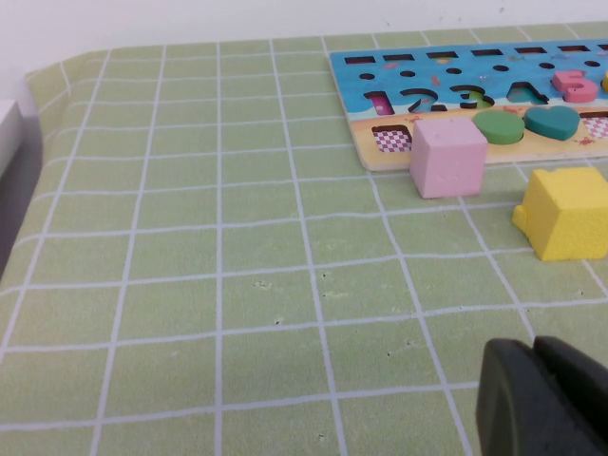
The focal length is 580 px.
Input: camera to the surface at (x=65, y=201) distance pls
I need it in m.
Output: 0.351
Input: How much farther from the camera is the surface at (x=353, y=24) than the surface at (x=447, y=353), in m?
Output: 0.301
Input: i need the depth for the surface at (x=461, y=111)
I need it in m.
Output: 0.430
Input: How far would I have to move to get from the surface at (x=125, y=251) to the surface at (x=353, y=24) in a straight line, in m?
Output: 0.358
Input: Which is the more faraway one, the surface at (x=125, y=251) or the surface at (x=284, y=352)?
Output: surface at (x=125, y=251)
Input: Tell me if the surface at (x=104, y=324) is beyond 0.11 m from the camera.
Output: Yes
